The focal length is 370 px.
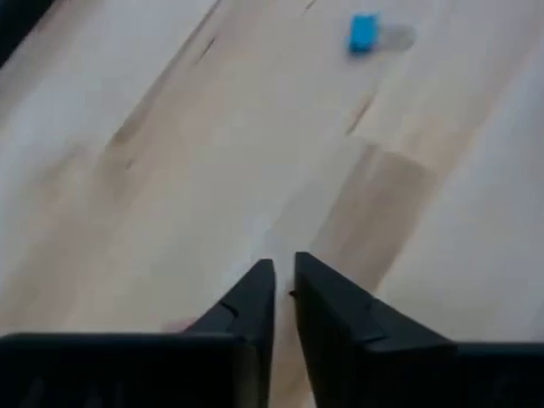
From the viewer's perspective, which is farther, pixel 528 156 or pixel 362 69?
pixel 362 69

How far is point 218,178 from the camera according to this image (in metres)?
0.150

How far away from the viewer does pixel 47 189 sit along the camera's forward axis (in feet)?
0.546

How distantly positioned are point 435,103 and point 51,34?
0.198 metres

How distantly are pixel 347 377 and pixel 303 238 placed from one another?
0.074 m

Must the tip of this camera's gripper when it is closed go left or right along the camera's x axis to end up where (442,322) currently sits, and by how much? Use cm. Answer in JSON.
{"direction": "right", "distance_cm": 5.0}

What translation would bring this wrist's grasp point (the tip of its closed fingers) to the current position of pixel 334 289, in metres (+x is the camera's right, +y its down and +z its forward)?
(0.009, -0.002, -0.030)

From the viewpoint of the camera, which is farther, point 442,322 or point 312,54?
point 312,54

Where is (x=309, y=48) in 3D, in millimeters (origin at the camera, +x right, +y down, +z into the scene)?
(16, -67, 159)

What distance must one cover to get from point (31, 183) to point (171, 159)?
74mm

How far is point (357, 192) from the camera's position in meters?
0.137

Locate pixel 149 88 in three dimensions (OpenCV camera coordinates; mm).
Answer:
(-58, -54, 171)

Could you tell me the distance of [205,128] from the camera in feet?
0.518

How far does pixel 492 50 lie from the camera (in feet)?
0.467

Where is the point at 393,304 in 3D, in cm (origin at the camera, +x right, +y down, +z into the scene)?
(4.1, 3.4, 12.4)

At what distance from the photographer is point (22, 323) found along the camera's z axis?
0.150 metres

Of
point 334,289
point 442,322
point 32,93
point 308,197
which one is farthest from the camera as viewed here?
point 32,93

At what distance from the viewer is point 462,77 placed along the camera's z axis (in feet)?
0.465

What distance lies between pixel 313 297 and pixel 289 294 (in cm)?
5.0

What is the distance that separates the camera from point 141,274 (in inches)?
5.71

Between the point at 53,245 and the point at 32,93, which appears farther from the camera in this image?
the point at 32,93

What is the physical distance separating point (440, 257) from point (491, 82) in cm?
6.9

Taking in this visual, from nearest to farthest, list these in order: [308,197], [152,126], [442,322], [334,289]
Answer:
[334,289] → [442,322] → [308,197] → [152,126]

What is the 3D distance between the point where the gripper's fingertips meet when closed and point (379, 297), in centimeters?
3.7

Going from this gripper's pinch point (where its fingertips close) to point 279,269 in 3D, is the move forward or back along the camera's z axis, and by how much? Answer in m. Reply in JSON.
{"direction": "forward", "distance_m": 0.025}

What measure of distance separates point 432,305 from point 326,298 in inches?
2.53

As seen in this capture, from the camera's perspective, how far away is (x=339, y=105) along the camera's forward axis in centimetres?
14.9
